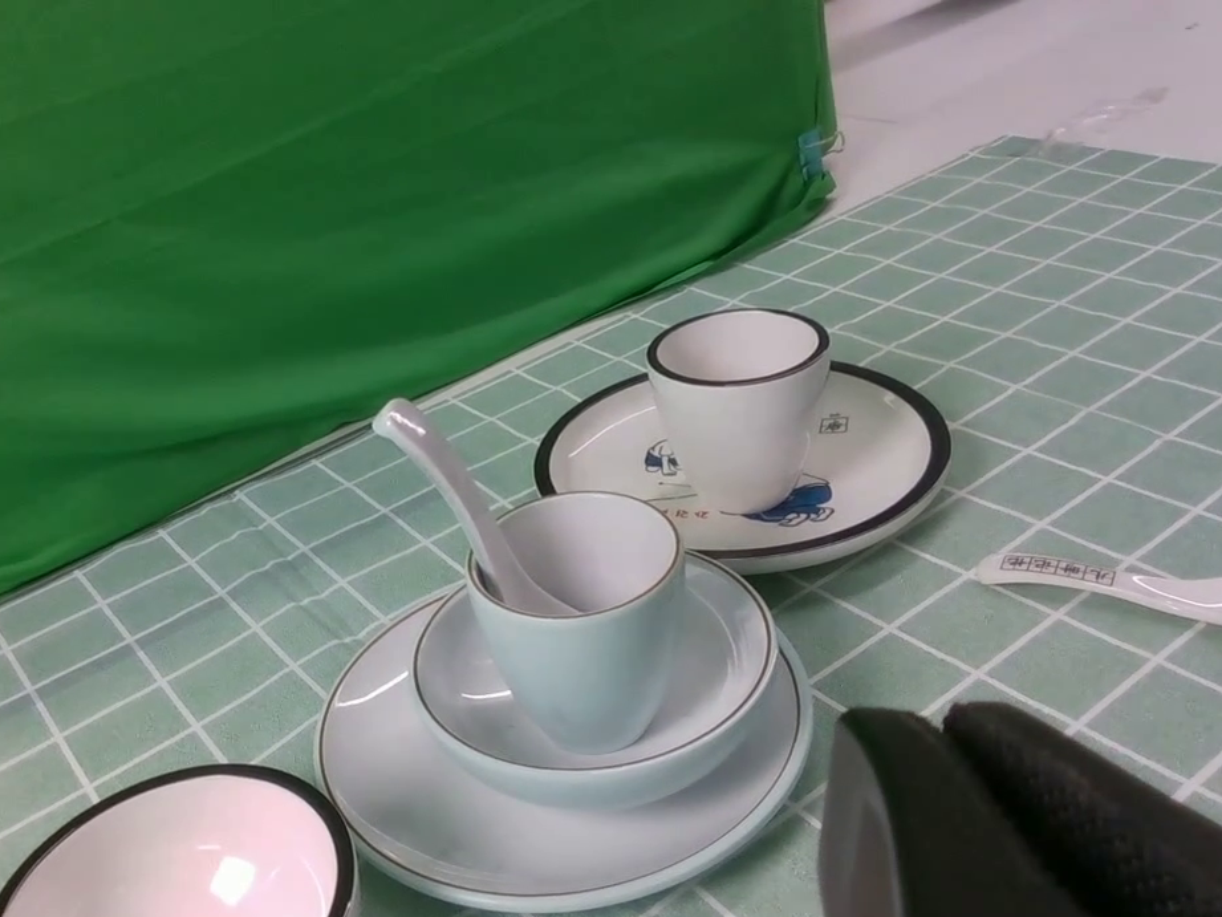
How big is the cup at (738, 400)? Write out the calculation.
Real size ≈ 9.4 cm
Edges: (738, 309), (738, 512)
Apparent size = 512 - 309 = 203 px
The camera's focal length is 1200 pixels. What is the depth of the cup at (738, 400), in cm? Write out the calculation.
Distance from the camera = focal length * real size / apparent size = 1200 * 9.4 / 203 = 55.6 cm
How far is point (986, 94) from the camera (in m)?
1.031
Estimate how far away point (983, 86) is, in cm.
104.7
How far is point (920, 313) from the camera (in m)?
0.704
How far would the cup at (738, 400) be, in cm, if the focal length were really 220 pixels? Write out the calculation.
Distance from the camera = focal length * real size / apparent size = 220 * 9.4 / 203 = 10.2 cm
